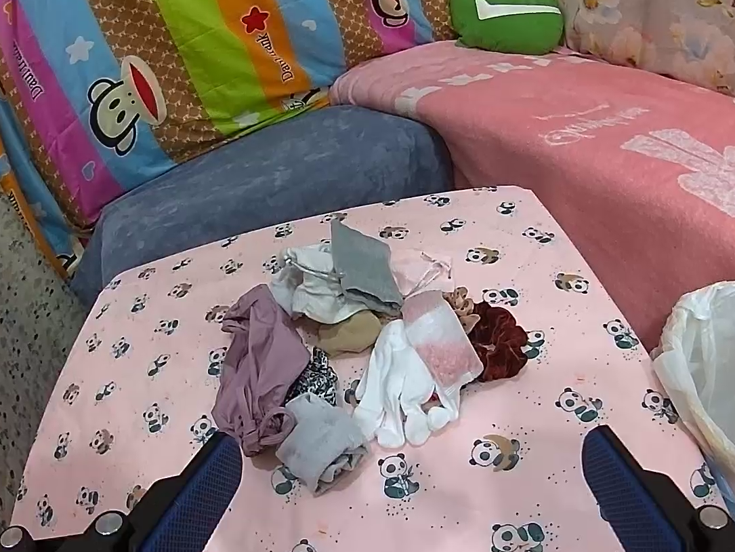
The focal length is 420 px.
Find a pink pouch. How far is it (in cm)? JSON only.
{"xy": [444, 343], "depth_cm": 30.4}
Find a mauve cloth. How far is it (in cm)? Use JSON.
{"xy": [258, 370], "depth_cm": 32.3}
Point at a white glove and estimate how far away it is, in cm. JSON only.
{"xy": [404, 390], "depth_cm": 30.2}
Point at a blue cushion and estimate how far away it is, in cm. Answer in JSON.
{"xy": [268, 194], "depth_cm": 68.3}
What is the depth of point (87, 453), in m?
0.316
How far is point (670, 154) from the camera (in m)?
0.497
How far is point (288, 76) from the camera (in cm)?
89.8
